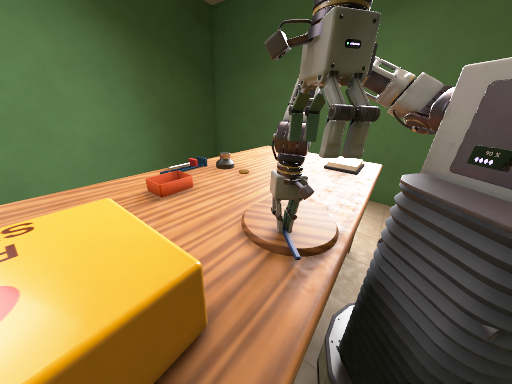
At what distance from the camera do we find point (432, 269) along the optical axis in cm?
39.8

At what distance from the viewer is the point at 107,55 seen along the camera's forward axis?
2281 millimetres

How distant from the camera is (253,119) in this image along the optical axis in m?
3.356

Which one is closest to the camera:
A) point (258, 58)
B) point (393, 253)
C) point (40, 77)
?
point (393, 253)

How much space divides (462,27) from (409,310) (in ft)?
8.850

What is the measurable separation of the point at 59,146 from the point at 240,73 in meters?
2.698

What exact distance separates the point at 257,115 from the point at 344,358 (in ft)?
10.647

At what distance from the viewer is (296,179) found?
454 millimetres

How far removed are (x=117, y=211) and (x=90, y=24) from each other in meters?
3.004

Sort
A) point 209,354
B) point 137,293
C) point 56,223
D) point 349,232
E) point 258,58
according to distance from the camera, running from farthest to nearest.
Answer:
point 258,58
point 349,232
point 56,223
point 209,354
point 137,293

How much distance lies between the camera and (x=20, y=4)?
1717 mm

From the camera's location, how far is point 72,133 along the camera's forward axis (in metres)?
2.216

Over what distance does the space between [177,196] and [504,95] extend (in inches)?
35.54

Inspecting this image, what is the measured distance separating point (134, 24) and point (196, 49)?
37.54 inches

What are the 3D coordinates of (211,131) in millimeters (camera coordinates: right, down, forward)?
(-904, -1229, 3854)

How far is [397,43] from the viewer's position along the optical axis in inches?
79.65

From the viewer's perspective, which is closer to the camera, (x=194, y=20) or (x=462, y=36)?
(x=462, y=36)

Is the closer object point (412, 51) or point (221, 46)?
point (412, 51)

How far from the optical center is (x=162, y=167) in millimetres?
3217

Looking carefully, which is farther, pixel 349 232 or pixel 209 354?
pixel 349 232

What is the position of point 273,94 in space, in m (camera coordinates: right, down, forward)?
(0.277, -1.542, 3.001)

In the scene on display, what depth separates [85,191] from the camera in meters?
0.760

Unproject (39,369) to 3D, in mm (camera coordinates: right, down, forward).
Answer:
(-169, 138, 148)
